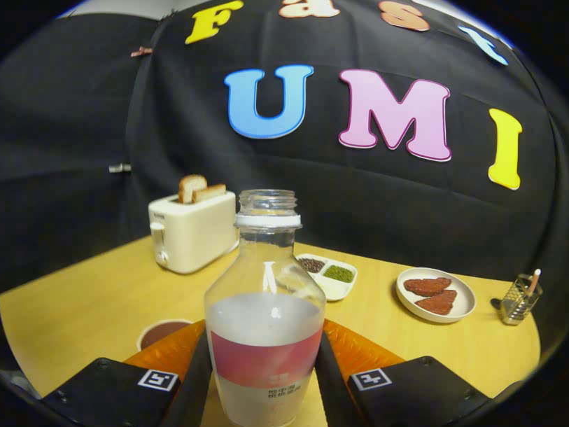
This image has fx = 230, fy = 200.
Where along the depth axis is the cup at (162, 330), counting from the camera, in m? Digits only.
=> 0.19
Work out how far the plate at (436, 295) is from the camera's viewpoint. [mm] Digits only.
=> 368
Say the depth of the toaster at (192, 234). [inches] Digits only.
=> 18
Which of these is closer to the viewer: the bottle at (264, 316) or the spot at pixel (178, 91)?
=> bottle at (264, 316)
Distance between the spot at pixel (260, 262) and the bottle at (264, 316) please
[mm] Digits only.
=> 29
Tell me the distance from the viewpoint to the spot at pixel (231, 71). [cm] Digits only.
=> 69
